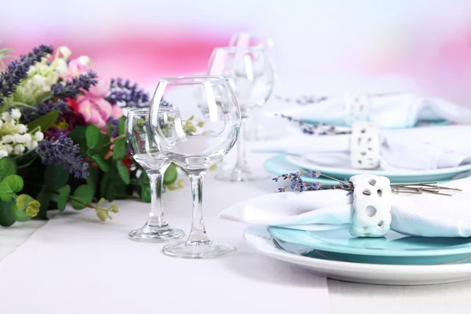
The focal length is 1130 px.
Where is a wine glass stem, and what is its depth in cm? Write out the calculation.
Position in the image: (197, 211)
Edge pixels: (196, 174), (198, 243)
Size in the image = √((198 − 196)² + (243 − 174)²) = 69 px
Actual size ≈ 5.9 cm
Distance = focal length × actual size / size in the image = 1130 × 5.9 / 69 = 96.6 cm
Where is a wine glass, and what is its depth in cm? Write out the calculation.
Position in the image: (195, 144)
Edge pixels: (194, 76), (198, 257)
Size in the image = √((198 − 194)² + (257 − 76)²) = 181 px
Actual size ≈ 14.6 cm
Distance = focal length × actual size / size in the image = 1130 × 14.6 / 181 = 91.1 cm
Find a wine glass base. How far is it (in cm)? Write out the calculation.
Position in the image: (198, 250)
Edge pixels: (162, 250), (235, 250)
Size in the image = 235 − 162 = 73 px
Actual size ≈ 6.2 cm
Distance = focal length × actual size / size in the image = 1130 × 6.2 / 73 = 96.0 cm
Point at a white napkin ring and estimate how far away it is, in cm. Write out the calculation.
Position in the image: (371, 206)
Edge pixels: (370, 236), (371, 175)
Size in the image = √((371 − 370)² + (236 − 175)²) = 61 px
Actual size ≈ 4.8 cm
Distance = focal length × actual size / size in the image = 1130 × 4.8 / 61 = 88.9 cm
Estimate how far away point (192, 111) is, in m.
0.923
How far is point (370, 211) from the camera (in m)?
0.887
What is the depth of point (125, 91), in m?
1.304
